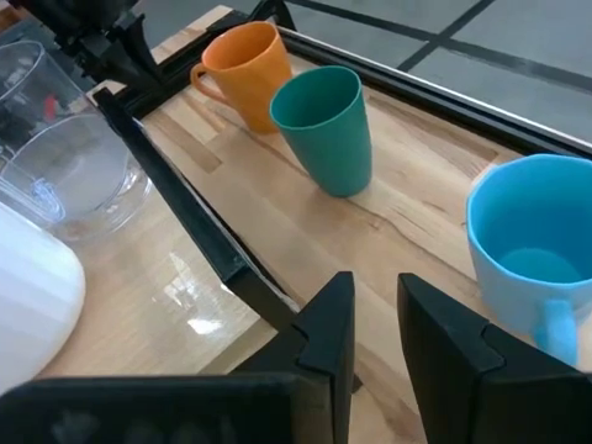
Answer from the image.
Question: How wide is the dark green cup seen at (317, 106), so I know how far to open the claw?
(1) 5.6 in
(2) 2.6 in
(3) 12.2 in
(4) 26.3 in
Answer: 2

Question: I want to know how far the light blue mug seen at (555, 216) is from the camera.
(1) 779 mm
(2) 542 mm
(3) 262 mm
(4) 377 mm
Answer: 3

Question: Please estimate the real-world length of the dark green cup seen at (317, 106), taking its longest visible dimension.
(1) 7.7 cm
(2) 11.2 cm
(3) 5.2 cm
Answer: 2

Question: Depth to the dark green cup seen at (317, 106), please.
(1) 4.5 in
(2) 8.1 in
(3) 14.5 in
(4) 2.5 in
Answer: 3

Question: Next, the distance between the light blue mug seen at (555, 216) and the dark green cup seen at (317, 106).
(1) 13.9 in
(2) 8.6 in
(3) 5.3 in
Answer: 2

